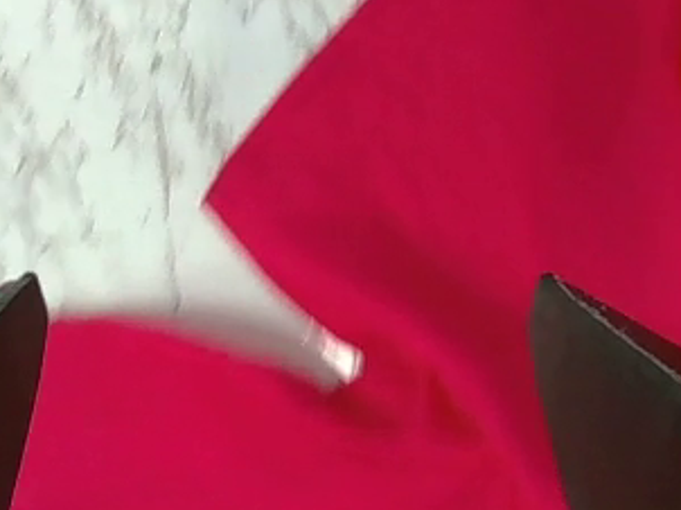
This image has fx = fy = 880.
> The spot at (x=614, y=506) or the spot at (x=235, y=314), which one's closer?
the spot at (x=614, y=506)
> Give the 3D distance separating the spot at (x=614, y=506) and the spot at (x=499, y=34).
21 cm
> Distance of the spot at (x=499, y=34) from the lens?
30 cm
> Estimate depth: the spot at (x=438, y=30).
30 cm
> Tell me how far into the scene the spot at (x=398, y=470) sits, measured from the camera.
32 cm
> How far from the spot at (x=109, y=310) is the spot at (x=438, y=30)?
17 cm
